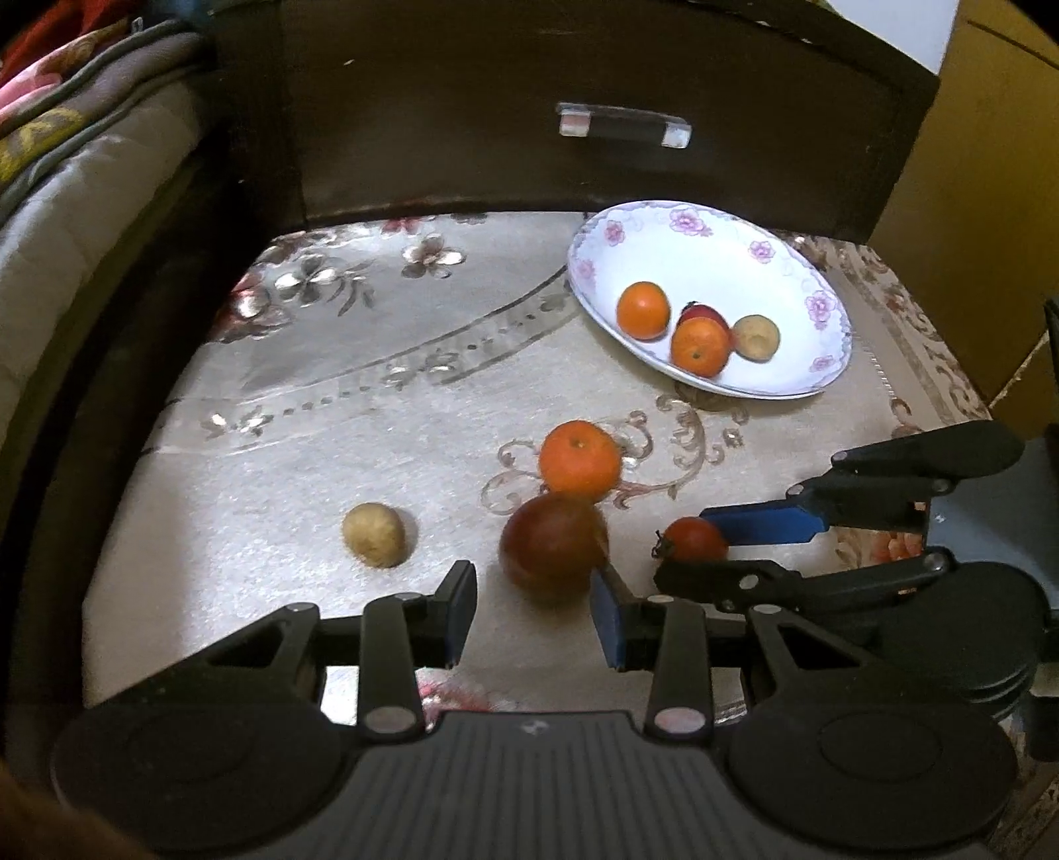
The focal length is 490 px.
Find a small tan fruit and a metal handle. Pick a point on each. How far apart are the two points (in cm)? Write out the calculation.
Small tan fruit: pixel (373, 534), depth ≈ 17.7 cm
Metal handle: pixel (622, 126), depth ≈ 26.3 cm
Gap across the image ≈ 27.3 cm
Depth gap = 26.3 - 17.7 = 8.6 cm
Straight-line distance = √(gap across the image² + depth gap²) = √(27.3² + 8.6²) = 28.6 cm
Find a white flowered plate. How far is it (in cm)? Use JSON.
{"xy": [695, 264], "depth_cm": 30.8}
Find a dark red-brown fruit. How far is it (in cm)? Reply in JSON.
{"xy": [552, 540], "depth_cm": 17.0}
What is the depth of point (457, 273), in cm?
29.3
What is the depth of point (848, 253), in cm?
35.5
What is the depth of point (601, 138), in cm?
28.6
